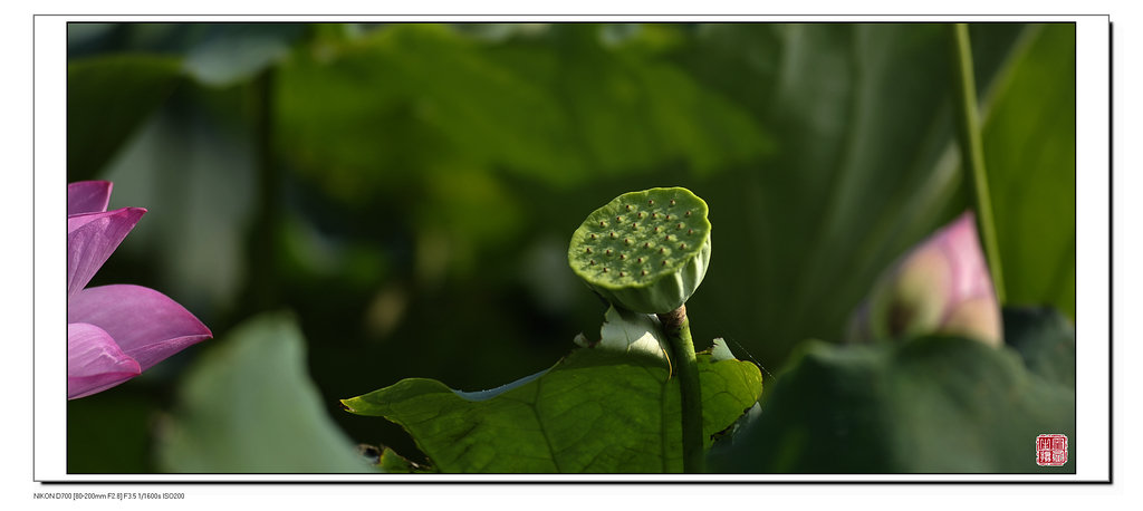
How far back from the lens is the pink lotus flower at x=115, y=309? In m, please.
0.667

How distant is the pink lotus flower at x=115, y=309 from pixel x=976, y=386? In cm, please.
53.7

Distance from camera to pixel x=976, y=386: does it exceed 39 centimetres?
Yes.

